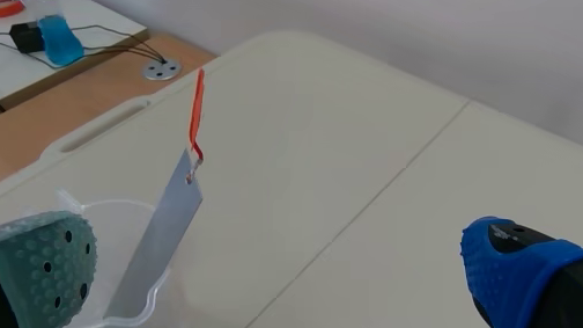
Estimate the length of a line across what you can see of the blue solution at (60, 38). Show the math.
Actual span ≈ 5.8 cm
Edges: (45, 46), (72, 32)
Span in pixels = sqrt((72 - 45)^2 + (46 - 32)^2) = 30 px
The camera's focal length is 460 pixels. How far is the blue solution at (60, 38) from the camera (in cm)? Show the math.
Distance = focal length * actual span / span in pixels = 460 * 5.8 / 30 = 88.9 cm
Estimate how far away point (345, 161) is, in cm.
42.6
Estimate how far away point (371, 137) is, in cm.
44.7
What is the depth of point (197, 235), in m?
0.370
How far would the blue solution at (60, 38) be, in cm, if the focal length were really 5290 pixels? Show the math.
Distance = focal length * actual span / span in pixels = 5290 * 5.8 / 30 = 1022.7 cm
